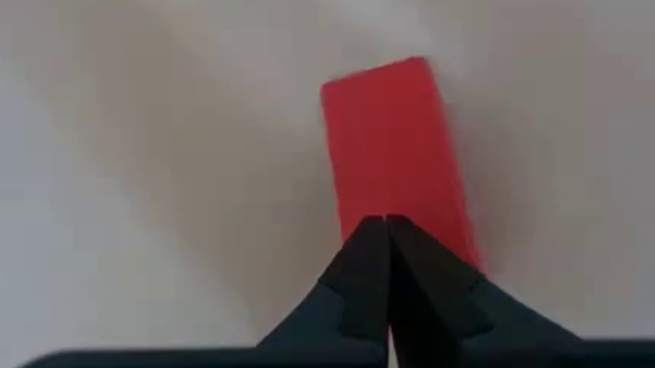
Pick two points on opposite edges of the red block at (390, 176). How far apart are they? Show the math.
Real size ≈ 2.8 cm
Endpoints: (335, 191), (454, 160)
Apparent size = sqrt((454 - 335)^2 + (191 - 160)^2) = 123 px
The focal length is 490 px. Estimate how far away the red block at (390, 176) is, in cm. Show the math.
Depth = focal length * real size / apparent size = 490 * 2.8 / 123 = 11.2 cm
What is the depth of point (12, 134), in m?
0.144
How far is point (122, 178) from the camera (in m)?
0.137
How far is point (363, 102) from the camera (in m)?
0.115
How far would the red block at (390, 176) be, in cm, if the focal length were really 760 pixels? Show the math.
Depth = focal length * real size / apparent size = 760 * 2.8 / 123 = 17.3 cm
